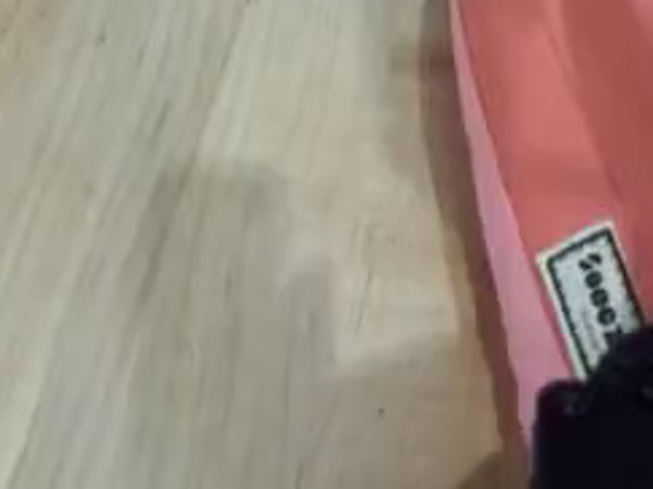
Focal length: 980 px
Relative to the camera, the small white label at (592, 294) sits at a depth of 8.2 inches.
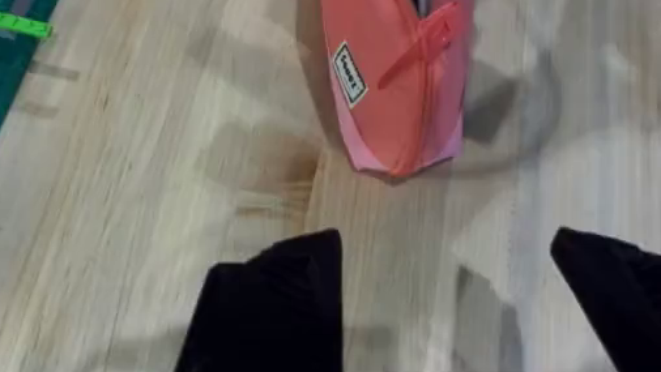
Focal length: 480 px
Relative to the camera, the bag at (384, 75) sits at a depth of 10.4 inches.
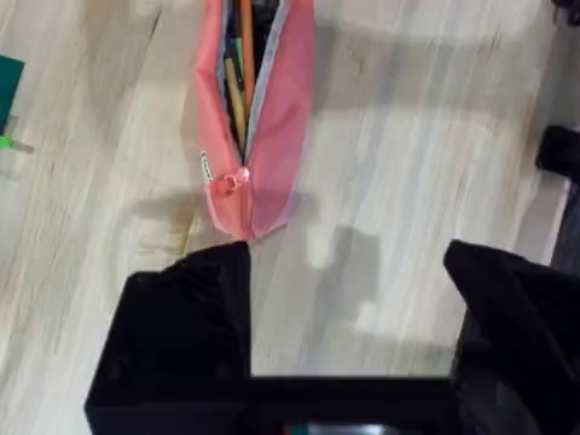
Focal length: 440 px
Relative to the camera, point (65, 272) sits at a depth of 16.1 inches.
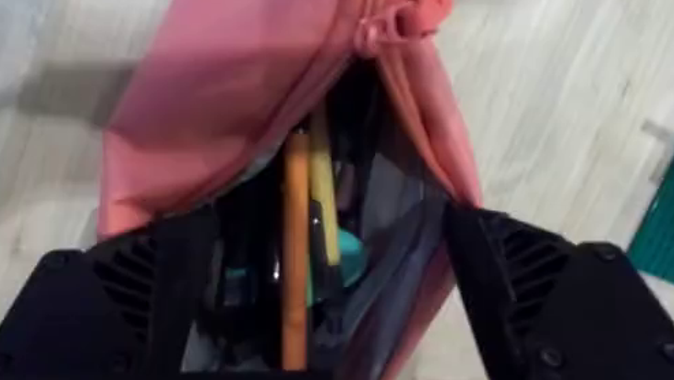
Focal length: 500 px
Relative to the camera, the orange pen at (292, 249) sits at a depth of 7.7 inches.
